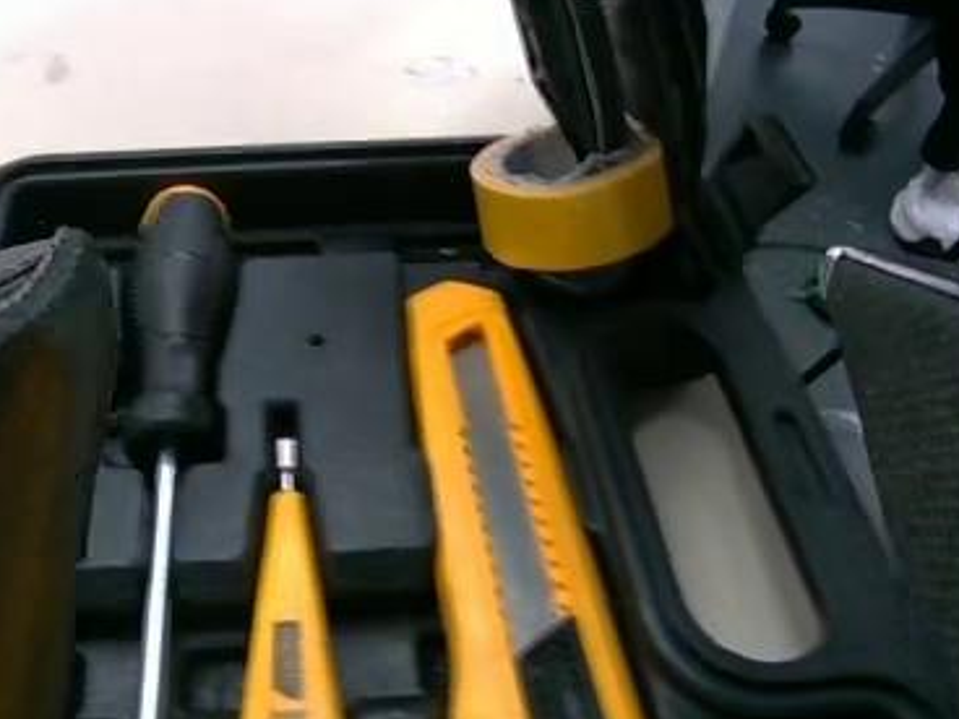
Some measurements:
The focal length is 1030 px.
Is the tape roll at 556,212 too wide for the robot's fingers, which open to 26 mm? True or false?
True

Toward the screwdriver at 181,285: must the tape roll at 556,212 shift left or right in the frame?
left

